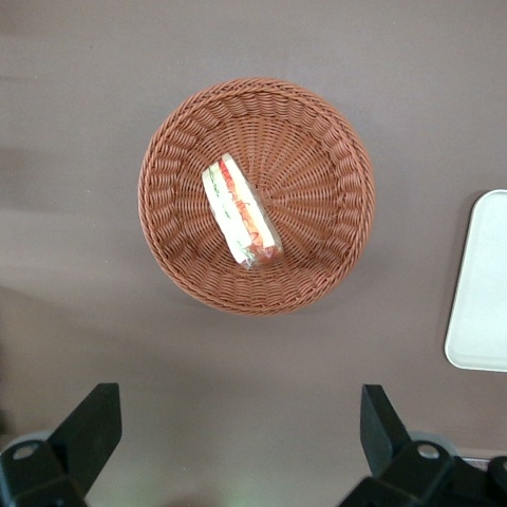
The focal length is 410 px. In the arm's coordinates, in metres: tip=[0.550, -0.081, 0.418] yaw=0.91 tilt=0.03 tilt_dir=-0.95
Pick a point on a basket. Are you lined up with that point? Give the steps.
Basket: pixel (300, 153)
Going straight down, the gripper lands at: (264, 254)
Offset right in the picture ≈ 0.047 m
Offset up in the picture ≈ 0.114 m
Picture right, in the arm's axes = (cos(yaw), sin(yaw)) = (cos(0.91), sin(0.91)) = (0.614, 0.790)
Picture up, in the arm's axes = (-sin(yaw), cos(yaw)) = (-0.790, 0.614)
Move = offset right × picture right + offset up × picture up = 0.047 × (0.614, 0.790) + 0.114 × (-0.790, 0.614) = (-0.061, 0.107) m
New position = tip + move = (0.550, -0.081) + (-0.061, 0.107) = (0.489, 0.026) m
Length of the move = √((-0.061)² + 0.107²) = 0.123 m
Lined up (within 0.02 m)? 0.123 ≥ 0.02, so no
